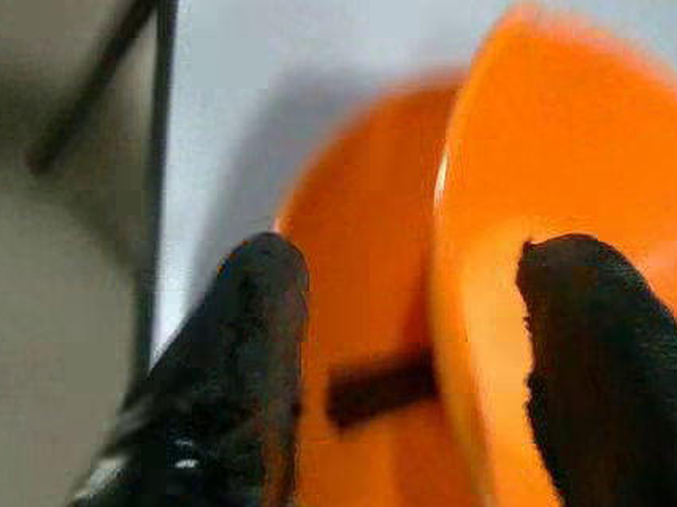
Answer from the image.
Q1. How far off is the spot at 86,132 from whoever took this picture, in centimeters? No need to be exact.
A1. Maybe 83cm.

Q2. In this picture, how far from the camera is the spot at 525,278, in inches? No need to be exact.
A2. The camera is 4in from the spot at 525,278.

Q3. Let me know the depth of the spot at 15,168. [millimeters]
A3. The camera is 806mm from the spot at 15,168.

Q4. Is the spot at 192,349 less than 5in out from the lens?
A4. yep

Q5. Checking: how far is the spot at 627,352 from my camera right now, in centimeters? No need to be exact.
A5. 7cm.

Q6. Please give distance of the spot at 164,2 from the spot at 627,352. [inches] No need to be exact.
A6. That's roughly 7in.

